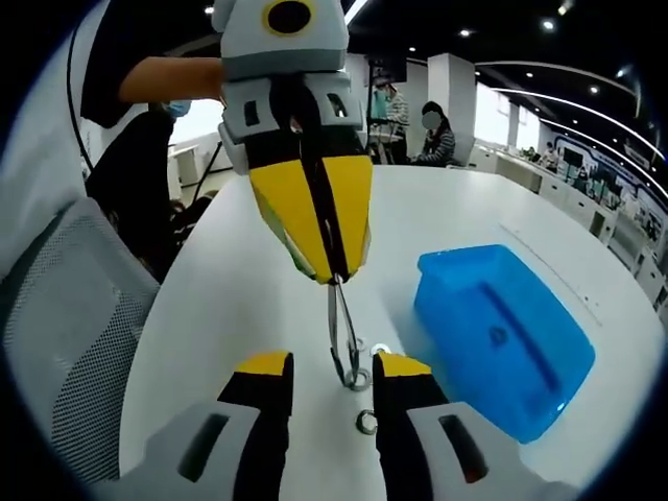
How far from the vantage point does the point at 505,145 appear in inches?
152.31

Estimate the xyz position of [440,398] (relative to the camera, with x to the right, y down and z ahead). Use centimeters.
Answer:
(4.0, 5.4, 6.3)

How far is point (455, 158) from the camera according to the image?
1.85 meters

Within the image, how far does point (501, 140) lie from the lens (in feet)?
12.49

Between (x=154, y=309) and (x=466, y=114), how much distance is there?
4.77 m

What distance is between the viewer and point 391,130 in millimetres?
1935

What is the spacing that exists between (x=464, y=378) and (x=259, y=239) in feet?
0.94

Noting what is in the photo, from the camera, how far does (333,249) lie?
79mm

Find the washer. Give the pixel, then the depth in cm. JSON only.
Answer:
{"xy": [357, 379], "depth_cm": 14.0}

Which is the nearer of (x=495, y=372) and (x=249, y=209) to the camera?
(x=495, y=372)

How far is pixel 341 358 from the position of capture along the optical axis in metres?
0.15

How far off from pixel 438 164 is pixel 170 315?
2.14 meters

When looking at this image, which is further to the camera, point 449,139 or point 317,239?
point 449,139

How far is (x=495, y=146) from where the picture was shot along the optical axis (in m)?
3.77

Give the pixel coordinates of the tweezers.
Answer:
(339,335)

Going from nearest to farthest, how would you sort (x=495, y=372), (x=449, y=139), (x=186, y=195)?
1. (x=495, y=372)
2. (x=449, y=139)
3. (x=186, y=195)

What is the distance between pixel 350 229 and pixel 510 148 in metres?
6.12

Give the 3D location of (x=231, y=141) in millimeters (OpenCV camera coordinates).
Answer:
(-48, -53, 84)

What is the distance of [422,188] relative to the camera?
1.629ft
